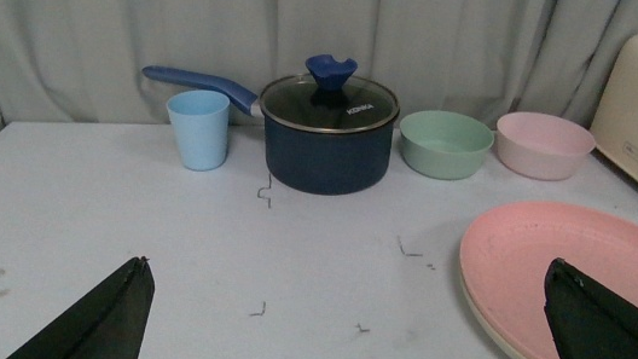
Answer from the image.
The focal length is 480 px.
Question: How far sideways must you move the gripper to be aligned with the pink plate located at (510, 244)?
1) 20.6 cm to the left
2) 20.6 cm to the right
Answer: 2

Question: Where along the depth axis is the pink plate, counting from the camera?
1) 102.7 cm
2) 32.5 cm
3) 47.6 cm
4) 69.9 cm
Answer: 3

